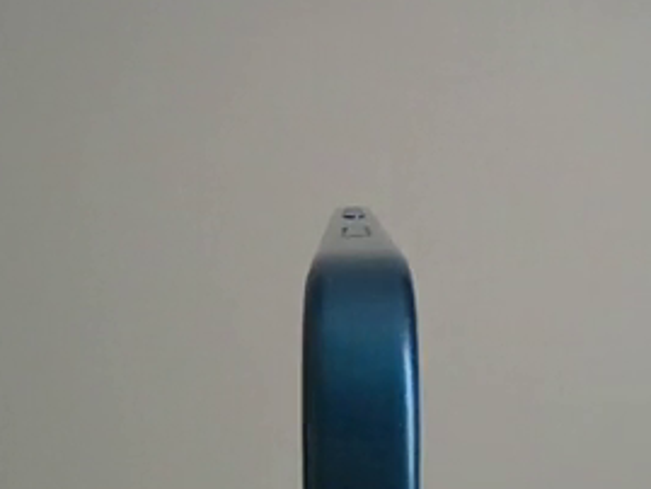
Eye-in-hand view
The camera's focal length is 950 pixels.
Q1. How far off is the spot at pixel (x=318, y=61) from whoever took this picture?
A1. around 50.9 cm

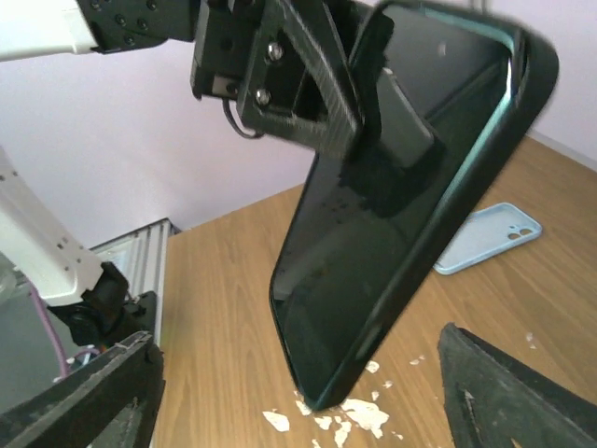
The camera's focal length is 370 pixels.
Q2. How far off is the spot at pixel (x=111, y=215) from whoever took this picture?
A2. around 76.6 cm

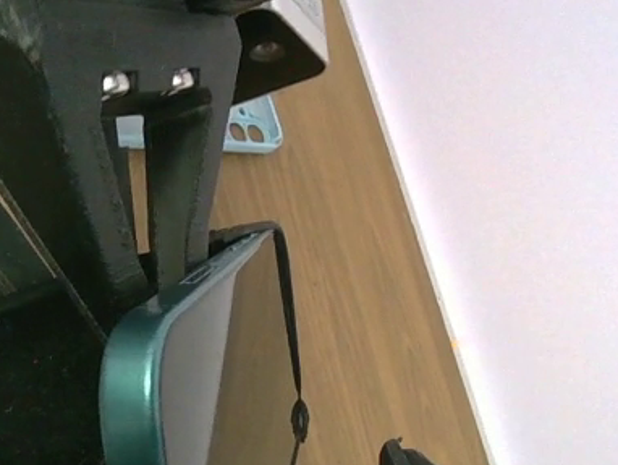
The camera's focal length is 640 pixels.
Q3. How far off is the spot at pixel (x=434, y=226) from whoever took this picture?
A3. around 57.5 cm

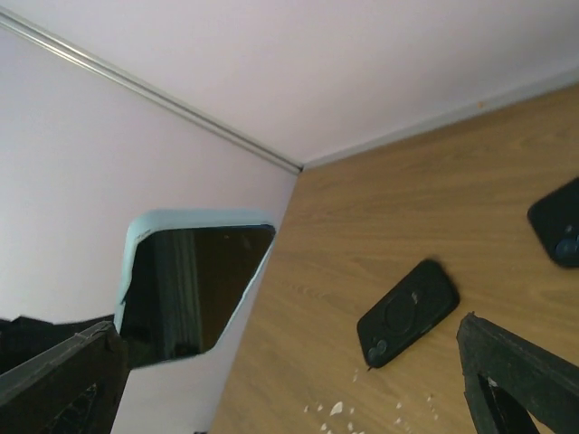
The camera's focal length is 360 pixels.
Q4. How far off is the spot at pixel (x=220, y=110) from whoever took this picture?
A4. around 82.4 cm

